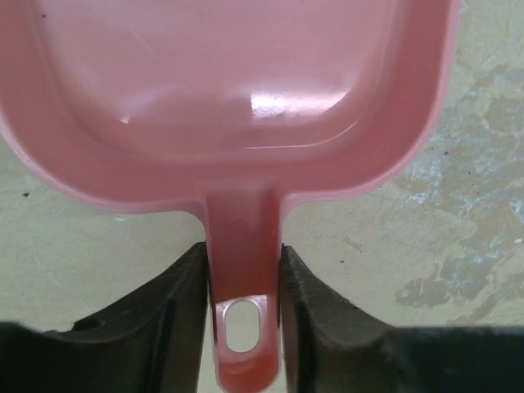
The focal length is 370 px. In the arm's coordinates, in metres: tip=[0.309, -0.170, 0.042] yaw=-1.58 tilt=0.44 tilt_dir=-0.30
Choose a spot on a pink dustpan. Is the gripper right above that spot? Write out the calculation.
Pink dustpan: at (226, 102)
Going straight down, the gripper lands at: (243, 251)
Gap right in the picture ≈ -0.004 m
Gap up in the picture ≈ 0.054 m
Picture right, in the arm's axes = (cos(yaw), sin(yaw)) = (cos(-1.58), sin(-1.58)) = (-0.009, -1.000)
Picture up, in the arm's axes = (-sin(yaw), cos(yaw)) = (1.000, -0.009)
Move = gap right × picture right + gap up × picture up = -0.004 × (-0.009, -1.000) + 0.054 × (1.000, -0.009) = (0.054, 0.004) m
Target = tip + move = (0.309, -0.170) + (0.054, 0.004) = (0.363, -0.166) m
Distance to move = √(0.054² + 0.004²) = 0.054 m
Lined up (within 0.02 m)? 0.054 ≥ 0.02, so no
